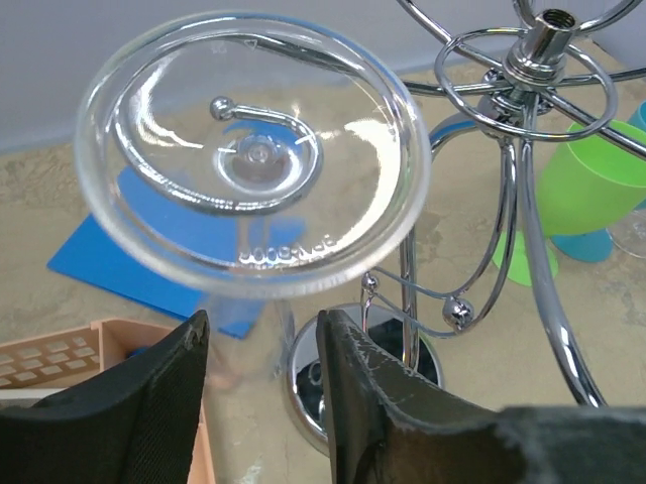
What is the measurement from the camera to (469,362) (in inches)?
16.82

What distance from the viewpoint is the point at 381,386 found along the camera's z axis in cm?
8.5

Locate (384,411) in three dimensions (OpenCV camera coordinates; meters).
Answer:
(0.009, 0.026, 0.067)

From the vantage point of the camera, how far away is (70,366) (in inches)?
13.79

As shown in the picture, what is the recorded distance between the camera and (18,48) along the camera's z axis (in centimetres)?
46.1

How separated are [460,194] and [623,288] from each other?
0.20 meters

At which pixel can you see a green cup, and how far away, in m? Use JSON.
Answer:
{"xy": [582, 182], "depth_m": 0.368}

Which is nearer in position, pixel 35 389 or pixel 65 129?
pixel 35 389

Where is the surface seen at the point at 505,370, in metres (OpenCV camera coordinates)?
(0.175, 0.124, 0.427)

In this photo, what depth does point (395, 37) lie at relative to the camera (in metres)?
0.67

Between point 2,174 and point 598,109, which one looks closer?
point 2,174

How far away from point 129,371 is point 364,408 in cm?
5.0

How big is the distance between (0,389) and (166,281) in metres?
0.16

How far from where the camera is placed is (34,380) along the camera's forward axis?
1.140ft

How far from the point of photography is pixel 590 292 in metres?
0.49

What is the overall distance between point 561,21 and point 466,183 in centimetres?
45.3

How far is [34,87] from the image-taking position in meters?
0.50

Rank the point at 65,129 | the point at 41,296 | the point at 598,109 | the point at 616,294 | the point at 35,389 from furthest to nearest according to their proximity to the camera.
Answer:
the point at 598,109 → the point at 65,129 → the point at 616,294 → the point at 41,296 → the point at 35,389
